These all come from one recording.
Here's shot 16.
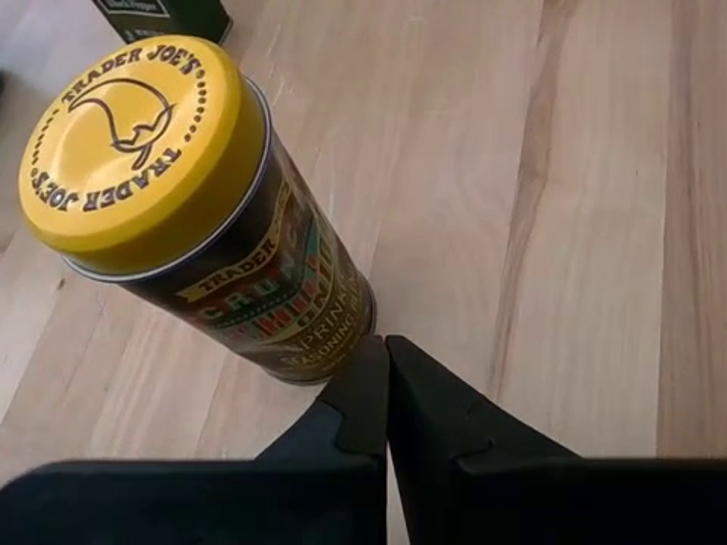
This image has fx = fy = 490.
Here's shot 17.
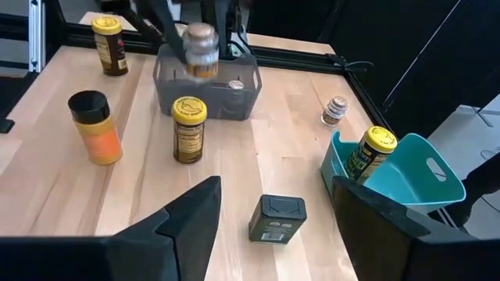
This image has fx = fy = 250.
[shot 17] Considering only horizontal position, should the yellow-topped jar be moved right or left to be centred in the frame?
left

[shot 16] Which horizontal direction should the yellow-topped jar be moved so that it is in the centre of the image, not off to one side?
right

